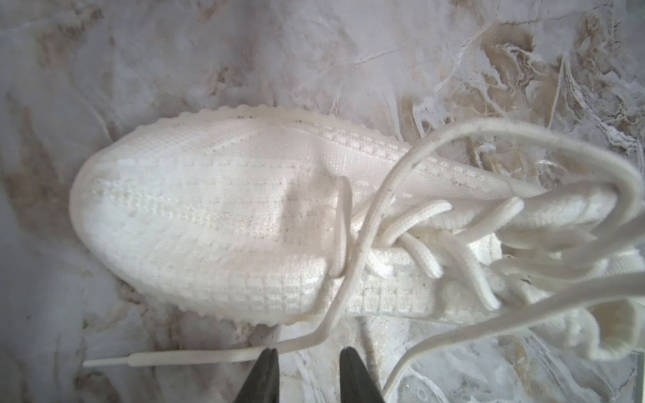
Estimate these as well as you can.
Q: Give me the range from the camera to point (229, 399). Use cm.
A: 11.0 centimeters
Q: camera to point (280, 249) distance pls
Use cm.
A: 9.0 centimeters
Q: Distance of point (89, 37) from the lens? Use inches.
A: 4.4 inches
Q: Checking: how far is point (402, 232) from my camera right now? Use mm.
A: 92 millimeters
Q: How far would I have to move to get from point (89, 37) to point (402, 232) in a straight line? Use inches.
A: 6.2 inches
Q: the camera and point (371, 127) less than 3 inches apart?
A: No
